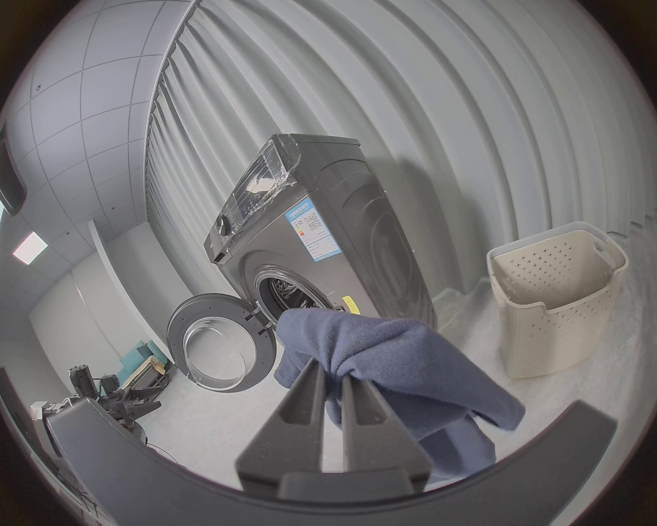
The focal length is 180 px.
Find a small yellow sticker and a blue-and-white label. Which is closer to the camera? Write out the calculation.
Small yellow sticker: at (347, 300), depth ≈ 36.6 cm
Blue-and-white label: at (306, 222), depth ≈ 30.8 cm
Depths: 30.8 < 36.6
Closer to the camera: blue-and-white label
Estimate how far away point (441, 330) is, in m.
0.677
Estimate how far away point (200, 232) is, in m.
1.618
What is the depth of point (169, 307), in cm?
288.1
